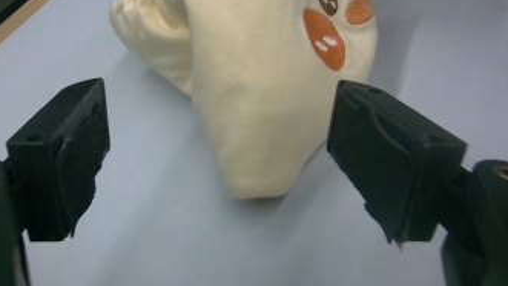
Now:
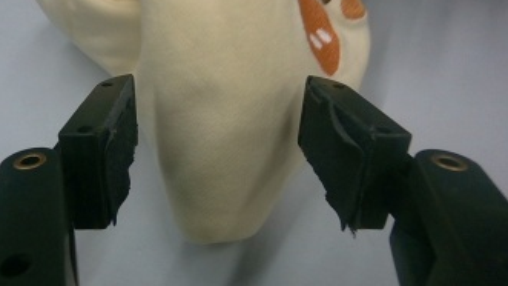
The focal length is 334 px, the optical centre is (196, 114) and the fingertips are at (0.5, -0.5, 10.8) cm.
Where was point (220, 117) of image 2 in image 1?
[249, 106]
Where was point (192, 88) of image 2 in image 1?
[228, 87]
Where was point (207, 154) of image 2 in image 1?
[242, 134]
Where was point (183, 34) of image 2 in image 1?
[220, 51]
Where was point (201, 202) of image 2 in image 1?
[240, 168]
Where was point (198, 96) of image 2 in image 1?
[233, 92]
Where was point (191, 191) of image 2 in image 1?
[228, 161]
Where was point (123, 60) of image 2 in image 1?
[182, 72]
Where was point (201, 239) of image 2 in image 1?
[241, 194]
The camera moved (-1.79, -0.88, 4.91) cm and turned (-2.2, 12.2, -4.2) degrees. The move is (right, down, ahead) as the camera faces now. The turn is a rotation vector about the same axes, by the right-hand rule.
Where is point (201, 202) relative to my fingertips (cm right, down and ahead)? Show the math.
Match in image 1: (240, 168)
Lens distortion: small
Corrected for the turn = (240, 168) rotated by (2.2, -12.2, 4.2) degrees = (165, 155)
Shift in y = 155 - 202 = -47 px
Pixels from centre = 155 - 114 = 41 px
Depth = (focal length * move down - pixels from centre * move ahead) / shift = (334 * (-0.88) - 41 * 4.91) / (-47) = (-293.92 - 201.31) / (-47) = -495.23 / (-47) = 10.5 cm
Right of the camera = (x - centre x) * depth / focal length = (201 - 196) * 10.5 / 334 = 0.2 cm
Down from the camera = (y - centre y) * depth / focal length = (202 - 114) * 10.5 / 334 = 2.8 cm
Offset = (right, down, depth) - fingertips = (0.2, 2.8, 10.5) - (0.5, -0.5, 10.8) = (-0.3, 3.3, -0.3) cm
Between the fingers? no
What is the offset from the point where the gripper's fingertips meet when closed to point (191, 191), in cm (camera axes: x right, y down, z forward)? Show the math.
Match in image 1: (228, 161)
Lens distortion: small
Corrected for the turn = (228, 161) rotated by (2.2, -12.2, 4.2) degrees = (154, 148)
Shift in y = 148 - 191 = -43 px
Pixels from centre = 148 - 114 = 34 px
Depth = (focal length * move down - pixels from centre * move ahead) / shift = (334 * (-0.88) - 34 * 4.91) / (-43) = (-293.92 - 166.94) / (-43) = -460.86 / (-43) = 10.7 cm
Right of the camera = (x - centre x) * depth / focal length = (191 - 196) * 10.7 / 334 = -0.2 cm
Down from the camera = (y - centre y) * depth / focal length = (191 - 114) * 10.7 / 334 = 2.5 cm
Offset = (right, down, depth) - fingertips = (-0.2, 2.5, 10.7) - (0.5, -0.5, 10.8) = (-0.7, 3.0, -0.1) cm
Between the fingers? no
